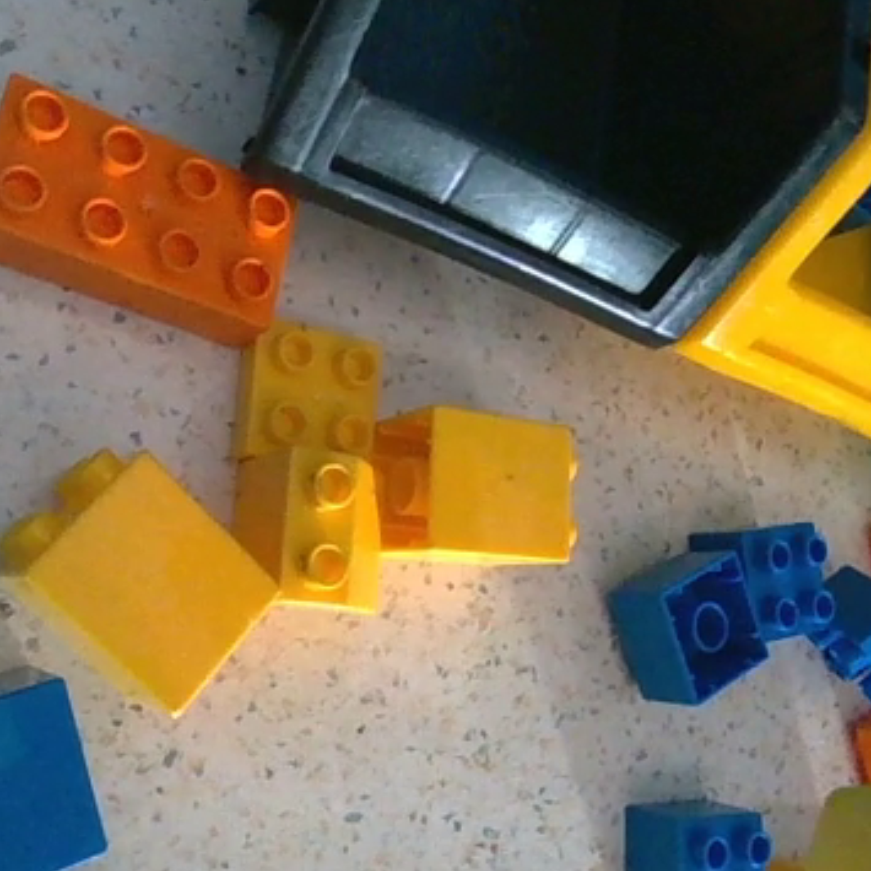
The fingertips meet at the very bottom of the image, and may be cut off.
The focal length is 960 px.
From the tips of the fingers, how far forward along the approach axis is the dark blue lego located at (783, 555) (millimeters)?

approximately 161 mm

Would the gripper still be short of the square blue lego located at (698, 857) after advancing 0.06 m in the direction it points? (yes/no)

yes

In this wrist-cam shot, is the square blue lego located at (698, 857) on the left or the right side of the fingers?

right

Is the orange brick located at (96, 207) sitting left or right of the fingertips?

left

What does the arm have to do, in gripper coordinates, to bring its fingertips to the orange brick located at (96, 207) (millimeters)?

47 mm to the left, 36 mm up and 120 mm forward

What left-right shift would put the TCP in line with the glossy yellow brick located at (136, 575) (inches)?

1.4 in to the left

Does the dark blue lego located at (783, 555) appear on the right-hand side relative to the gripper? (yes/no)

yes

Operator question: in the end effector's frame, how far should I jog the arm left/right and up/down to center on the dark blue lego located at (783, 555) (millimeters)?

124 mm to the right and 65 mm down

